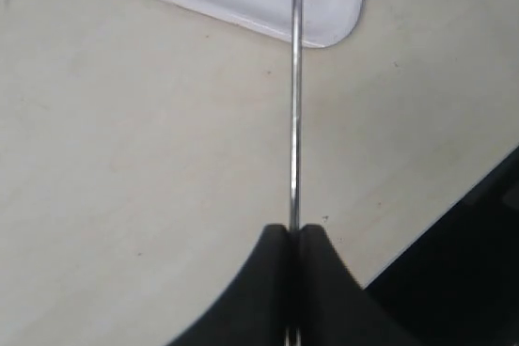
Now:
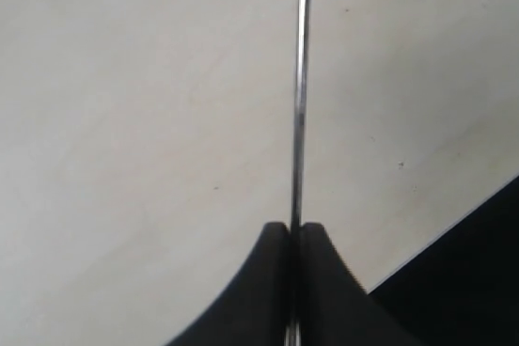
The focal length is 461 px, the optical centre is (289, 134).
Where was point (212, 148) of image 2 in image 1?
[138, 208]
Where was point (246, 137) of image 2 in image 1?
[173, 196]
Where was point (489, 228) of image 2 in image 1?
[414, 273]
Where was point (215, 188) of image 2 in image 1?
[141, 249]
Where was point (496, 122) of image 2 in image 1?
[414, 171]
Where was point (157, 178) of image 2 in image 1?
[79, 242]
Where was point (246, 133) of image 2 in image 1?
[173, 191]
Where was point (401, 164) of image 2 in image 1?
[326, 214]
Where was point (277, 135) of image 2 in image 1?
[204, 193]
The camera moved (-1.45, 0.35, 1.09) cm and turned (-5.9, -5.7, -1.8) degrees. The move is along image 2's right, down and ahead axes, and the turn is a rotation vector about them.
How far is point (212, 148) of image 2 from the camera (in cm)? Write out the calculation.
Same point in image 1: (138, 208)
Lens distortion: small
Without the rotation = (138, 208) rotated by (5.9, 5.7, 1.8) degrees = (187, 155)
Shift in x = 187 − 212 = -25 px
Pixels from centre = 187 − 289 = -102 px
Depth = (focal length × move right − pixels from centre × move ahead) ÷ shift = (461 × (-1.45) − (-102) × 1.09) ÷ (-25) = (-668.45 − (-111.18)) ÷ (-25) = -557.27 ÷ (-25) = 22.3 cm
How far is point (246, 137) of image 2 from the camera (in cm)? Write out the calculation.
Same point in image 1: (173, 196)
Lens distortion: small
Without the rotation = (173, 196) rotated by (5.9, 5.7, 1.8) degrees = (220, 145)
Shift in x = 220 − 246 = -26 px
Pixels from centre = 220 − 289 = -69 px
Depth = (focal length × move right − pixels from centre × move ahead) ÷ shift = (461 × (-1.45) − (-69) × 1.09) ÷ (-26) = (-668.45 − (-75.21)) ÷ (-26) = -593.24 ÷ (-26) = 22.8 cm
